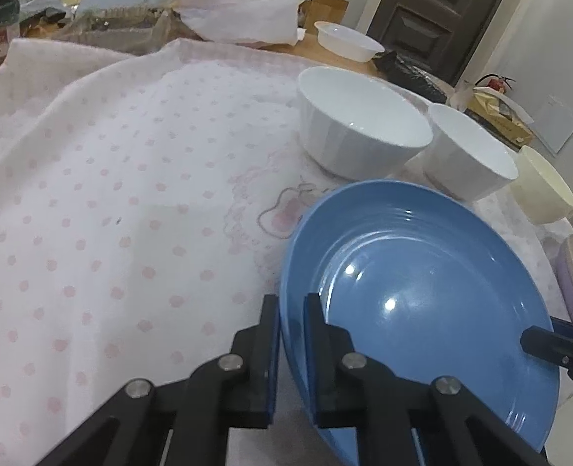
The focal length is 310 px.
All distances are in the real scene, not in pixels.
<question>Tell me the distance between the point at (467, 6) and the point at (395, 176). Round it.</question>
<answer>204 centimeters</answer>
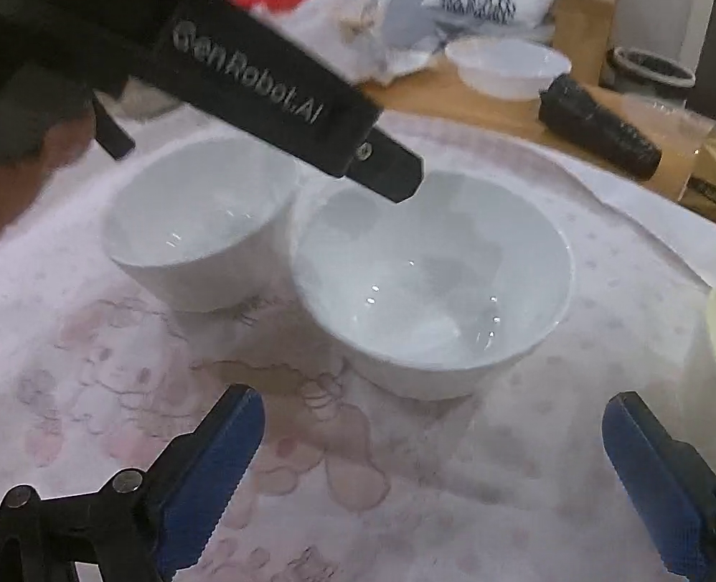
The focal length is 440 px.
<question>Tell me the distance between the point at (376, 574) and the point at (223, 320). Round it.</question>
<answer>15 centimeters</answer>
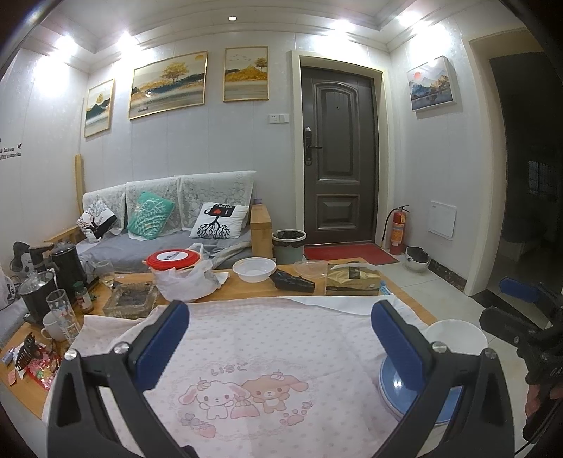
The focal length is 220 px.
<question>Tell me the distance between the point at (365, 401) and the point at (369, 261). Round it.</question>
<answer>163 centimeters</answer>
